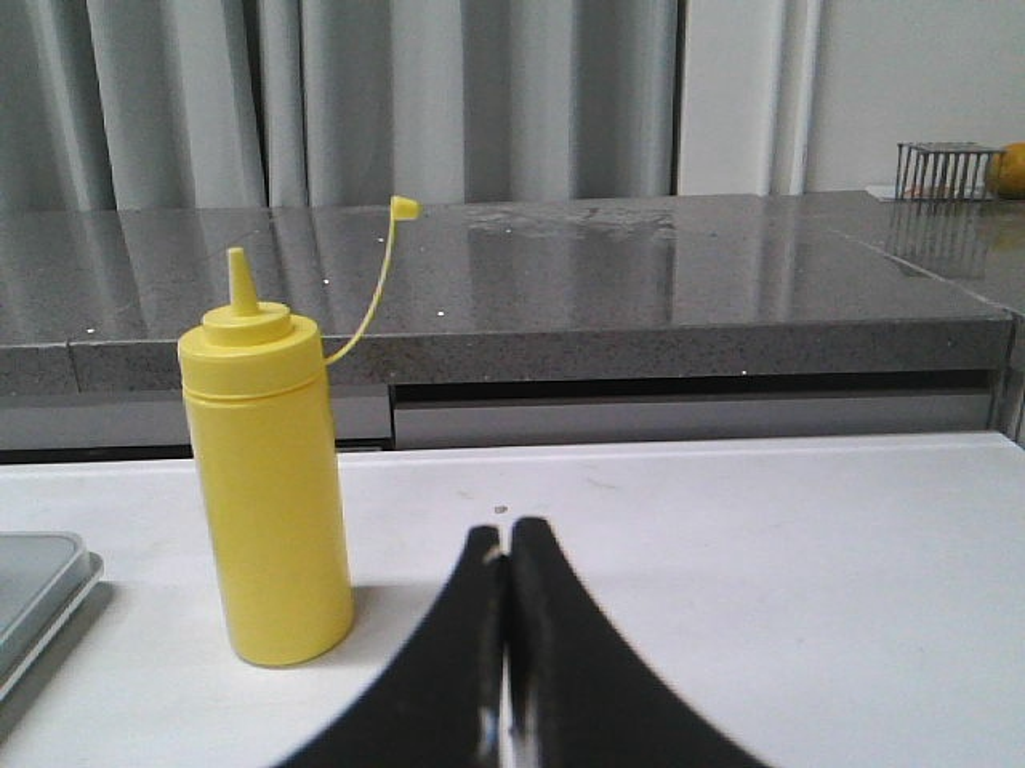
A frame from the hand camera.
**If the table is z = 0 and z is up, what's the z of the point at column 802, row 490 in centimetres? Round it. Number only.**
0

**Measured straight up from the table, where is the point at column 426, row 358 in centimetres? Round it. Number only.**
8

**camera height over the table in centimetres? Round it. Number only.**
28

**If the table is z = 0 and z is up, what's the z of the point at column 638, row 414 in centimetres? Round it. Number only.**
2

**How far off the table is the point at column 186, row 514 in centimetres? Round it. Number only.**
0

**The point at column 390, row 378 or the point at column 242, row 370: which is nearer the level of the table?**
point at column 390, row 378

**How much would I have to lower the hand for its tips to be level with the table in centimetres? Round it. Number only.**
20

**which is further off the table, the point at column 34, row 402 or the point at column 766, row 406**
point at column 34, row 402

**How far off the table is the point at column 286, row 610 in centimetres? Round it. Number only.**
5

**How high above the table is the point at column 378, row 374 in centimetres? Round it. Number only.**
6

